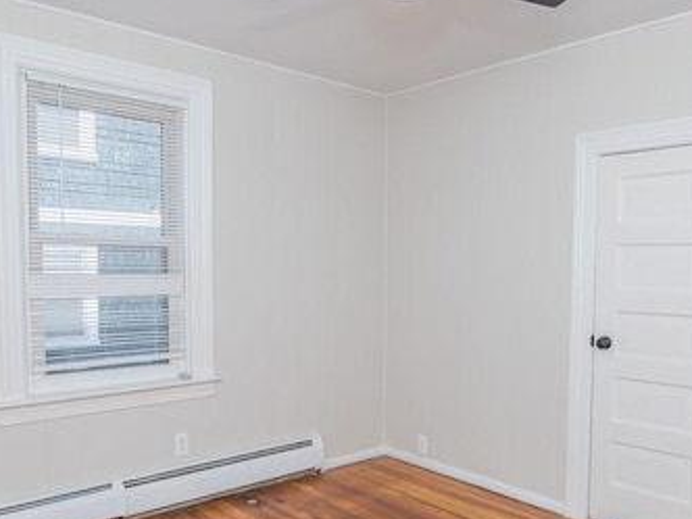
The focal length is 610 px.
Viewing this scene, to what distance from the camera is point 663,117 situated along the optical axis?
2.98 m

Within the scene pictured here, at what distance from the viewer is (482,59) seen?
3.64 metres

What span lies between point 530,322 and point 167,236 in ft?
7.05

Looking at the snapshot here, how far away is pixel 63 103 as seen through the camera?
3.26 metres

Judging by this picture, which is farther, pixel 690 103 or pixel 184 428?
pixel 184 428

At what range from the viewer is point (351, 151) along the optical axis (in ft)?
14.2

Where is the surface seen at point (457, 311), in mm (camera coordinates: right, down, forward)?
(741, 349, 3966)

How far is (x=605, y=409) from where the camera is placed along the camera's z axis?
3.17m

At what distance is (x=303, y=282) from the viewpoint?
4077 mm

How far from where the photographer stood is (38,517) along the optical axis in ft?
9.74

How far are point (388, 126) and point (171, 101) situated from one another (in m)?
1.58

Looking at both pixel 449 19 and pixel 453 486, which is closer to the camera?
pixel 449 19

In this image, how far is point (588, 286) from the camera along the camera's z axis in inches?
128

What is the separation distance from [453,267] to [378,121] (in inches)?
48.5

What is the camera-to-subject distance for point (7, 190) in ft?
9.94

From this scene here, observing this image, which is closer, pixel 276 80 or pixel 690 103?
pixel 690 103

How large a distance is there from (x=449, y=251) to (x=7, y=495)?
2804 millimetres

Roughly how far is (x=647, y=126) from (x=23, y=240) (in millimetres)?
3102

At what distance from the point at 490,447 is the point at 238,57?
2822 millimetres

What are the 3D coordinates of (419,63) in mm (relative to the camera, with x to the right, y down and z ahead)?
(455, -1157, 3748)

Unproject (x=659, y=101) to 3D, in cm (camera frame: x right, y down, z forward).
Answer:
(155, -77, 300)
